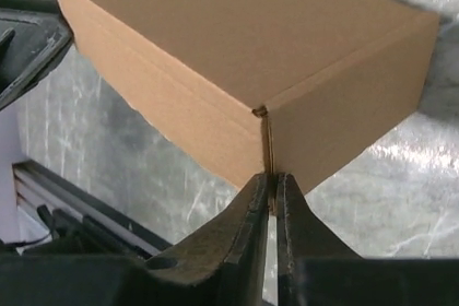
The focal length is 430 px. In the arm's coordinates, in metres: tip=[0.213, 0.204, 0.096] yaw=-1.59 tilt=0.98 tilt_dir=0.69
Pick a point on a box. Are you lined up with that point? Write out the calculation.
Box: at (271, 67)
Where the gripper would land if lowered straight down: (320, 169)
Gap right in the image: about -0.005 m
Gap up in the image: about 0.040 m
Image right, in the arm's axes = (cos(yaw), sin(yaw)) = (cos(-1.59), sin(-1.59)) = (-0.019, -1.000)
Image up, in the arm's axes = (-sin(yaw), cos(yaw)) = (1.000, -0.019)
Move = gap right * image right + gap up * image up = -0.005 * (-0.019, -1.000) + 0.040 * (1.000, -0.019) = (0.040, 0.004) m
Target = tip + move = (0.213, 0.204) + (0.040, 0.004) = (0.253, 0.208) m
Length of the move = sqrt(0.040^2 + 0.004^2) = 0.040 m
Lined up (within 0.02 m)? 0.040 >= 0.02, so no
